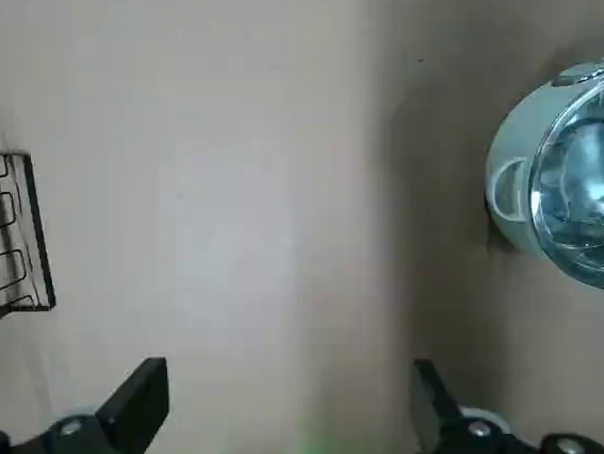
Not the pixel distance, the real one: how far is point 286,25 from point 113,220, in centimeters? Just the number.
35.5
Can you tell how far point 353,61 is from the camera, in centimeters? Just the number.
53.4
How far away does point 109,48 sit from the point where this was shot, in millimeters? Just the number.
539
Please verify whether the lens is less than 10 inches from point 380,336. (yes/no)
no
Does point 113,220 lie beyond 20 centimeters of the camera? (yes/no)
yes
